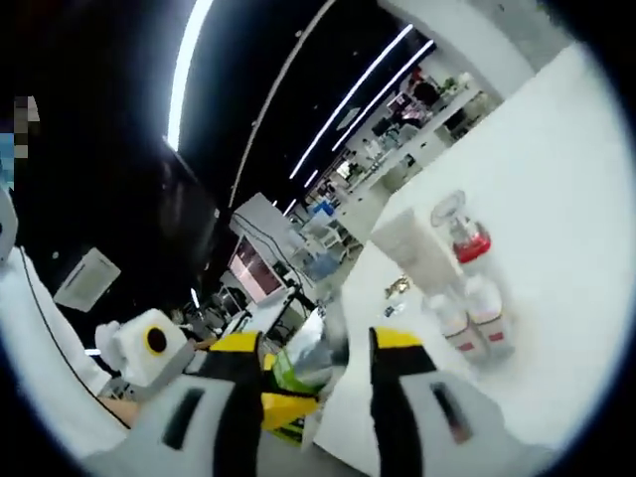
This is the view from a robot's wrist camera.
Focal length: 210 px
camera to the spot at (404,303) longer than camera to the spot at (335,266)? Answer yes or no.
No
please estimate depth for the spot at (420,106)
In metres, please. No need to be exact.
~3.3 m
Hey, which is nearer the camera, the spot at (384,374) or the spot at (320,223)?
The spot at (384,374)
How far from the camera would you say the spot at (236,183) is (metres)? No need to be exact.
~3.8 m
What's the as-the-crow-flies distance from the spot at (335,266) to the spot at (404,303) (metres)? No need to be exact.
~3.3 m
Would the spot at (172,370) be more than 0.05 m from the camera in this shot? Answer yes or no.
Yes
